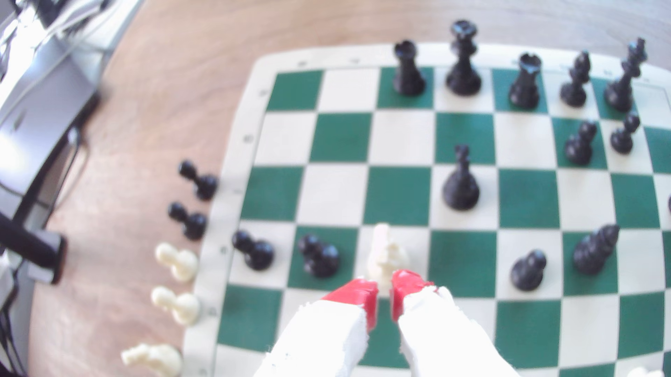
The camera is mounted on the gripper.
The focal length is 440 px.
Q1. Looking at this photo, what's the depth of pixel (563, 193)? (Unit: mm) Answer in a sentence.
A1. The picture puts pixel (563, 193) at a depth of 220 millimeters.

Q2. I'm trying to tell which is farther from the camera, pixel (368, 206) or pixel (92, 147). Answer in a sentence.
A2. Between pixel (368, 206) and pixel (92, 147), the one lying at greater depth is pixel (92, 147).

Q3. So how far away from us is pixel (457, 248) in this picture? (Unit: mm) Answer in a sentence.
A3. Pixel (457, 248) lies at roughly 221 millimeters from the camera.

